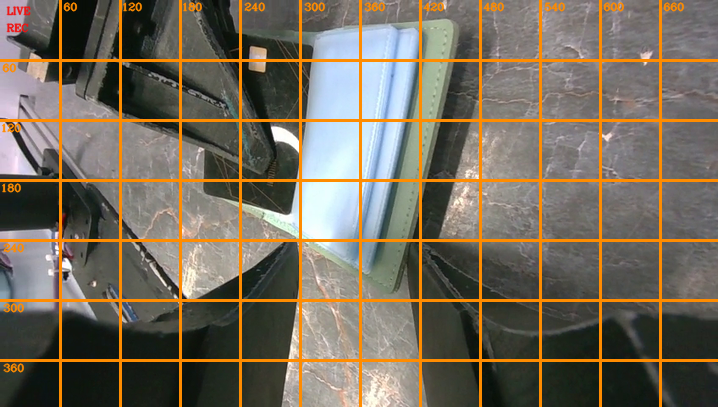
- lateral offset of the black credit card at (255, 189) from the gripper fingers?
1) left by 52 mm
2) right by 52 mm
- 1)
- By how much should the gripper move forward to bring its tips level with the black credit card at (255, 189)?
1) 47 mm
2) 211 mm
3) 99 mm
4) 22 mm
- 1)
